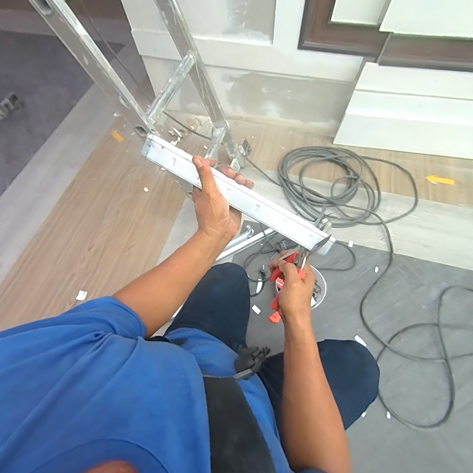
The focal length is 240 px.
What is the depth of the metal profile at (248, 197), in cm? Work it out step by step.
Edges: (144, 143), (329, 249)
Actual size ~ 34.9 cm
Size in the image = sqrt((329 - 144)**2 + (249 - 143)**2) = 213 px
Distance from the camera = focal length * actual size / size in the image = 240 * 34.9 / 213 = 39.3 cm
